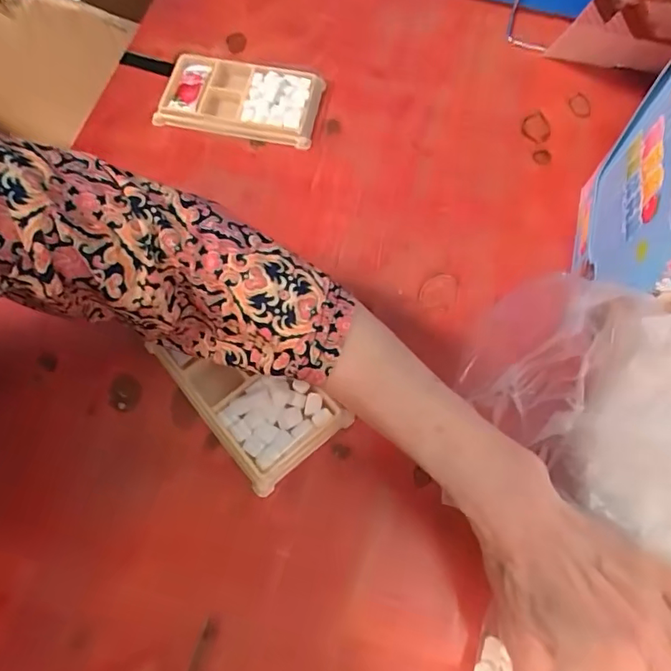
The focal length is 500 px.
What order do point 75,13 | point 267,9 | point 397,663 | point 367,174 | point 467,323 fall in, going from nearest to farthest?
point 397,663, point 467,323, point 367,174, point 267,9, point 75,13

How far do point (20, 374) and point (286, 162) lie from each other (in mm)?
265

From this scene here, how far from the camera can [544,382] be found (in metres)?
0.269

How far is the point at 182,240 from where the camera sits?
0.809ft

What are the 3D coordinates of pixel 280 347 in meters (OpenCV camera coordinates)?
(-0.029, 0.007, 0.261)

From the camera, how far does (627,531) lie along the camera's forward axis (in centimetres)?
26.4

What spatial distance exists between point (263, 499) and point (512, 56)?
18.64 inches

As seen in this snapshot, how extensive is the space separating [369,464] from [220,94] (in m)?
0.343

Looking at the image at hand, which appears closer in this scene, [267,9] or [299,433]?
[299,433]

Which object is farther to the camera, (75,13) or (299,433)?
(75,13)

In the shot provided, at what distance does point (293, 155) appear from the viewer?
0.434 meters

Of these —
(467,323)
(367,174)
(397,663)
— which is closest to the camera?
(397,663)

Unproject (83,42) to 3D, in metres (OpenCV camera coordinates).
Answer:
(-0.318, -0.369, 0.626)

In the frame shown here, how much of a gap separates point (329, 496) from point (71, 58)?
2.172ft

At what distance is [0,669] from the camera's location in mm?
287

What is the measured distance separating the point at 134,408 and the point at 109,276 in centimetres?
13.4

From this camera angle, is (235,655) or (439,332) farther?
(439,332)

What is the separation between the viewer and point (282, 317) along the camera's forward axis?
0.255 meters

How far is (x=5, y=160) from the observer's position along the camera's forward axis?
215 mm

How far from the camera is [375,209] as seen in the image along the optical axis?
1.391 feet

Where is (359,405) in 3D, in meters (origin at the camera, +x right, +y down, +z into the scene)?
(0.012, 0.036, 0.259)

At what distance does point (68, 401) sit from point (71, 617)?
135 mm

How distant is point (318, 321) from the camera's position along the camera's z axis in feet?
0.839
